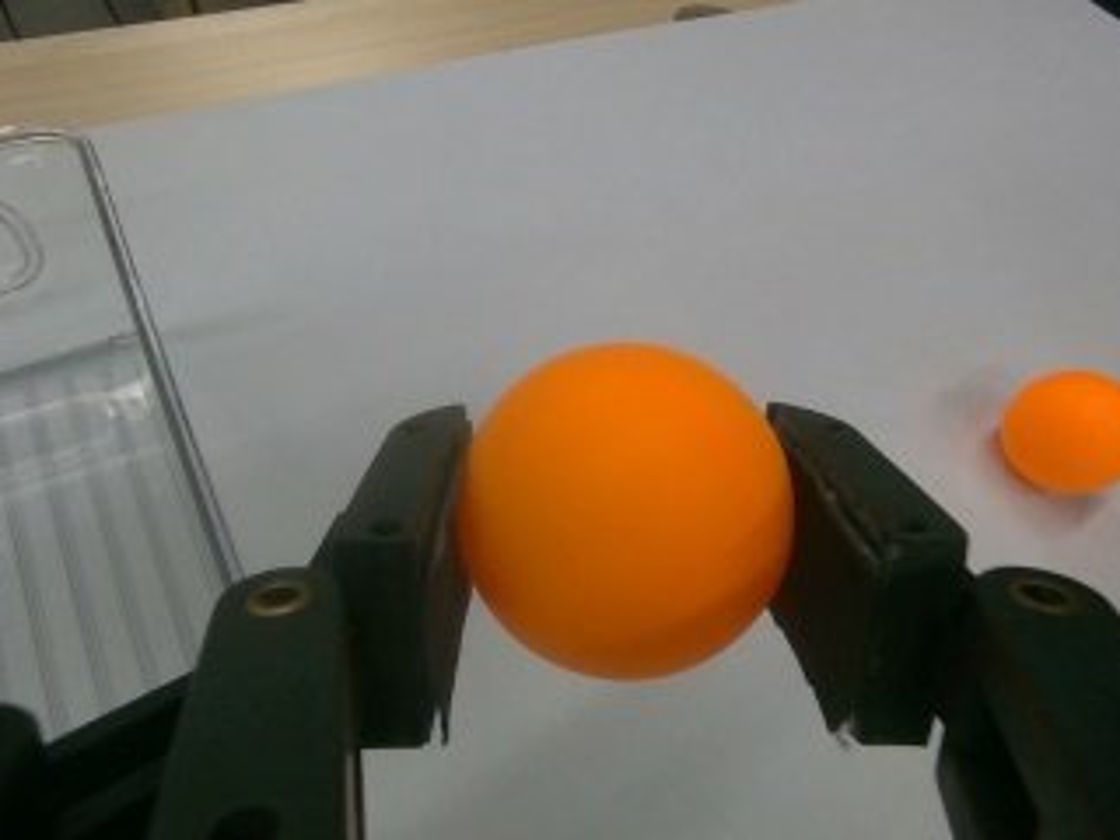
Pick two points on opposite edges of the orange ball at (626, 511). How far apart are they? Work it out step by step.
True size: about 3.5 cm
Edge pixels: (460, 511), (792, 511)
Apparent size = 792 - 460 = 332 px
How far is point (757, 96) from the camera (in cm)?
36.5
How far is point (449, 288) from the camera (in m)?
0.269
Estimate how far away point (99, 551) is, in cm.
20.0
